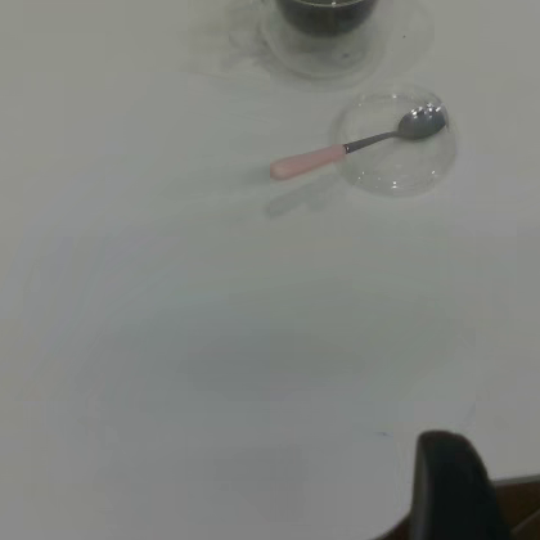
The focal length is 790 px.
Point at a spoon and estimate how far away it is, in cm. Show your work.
Position in the image: (426, 121)
Edges: (277, 178), (444, 114)
Size in pixels = sqrt((444 - 277)^2 + (178 - 114)^2) = 179 px
True size: about 13.2 cm
Depth = focal length * true size / size in pixels = 790 * 13.2 / 179 = 58.3 cm
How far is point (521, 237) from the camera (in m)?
0.526
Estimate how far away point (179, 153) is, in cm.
56.3
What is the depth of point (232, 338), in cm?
49.9
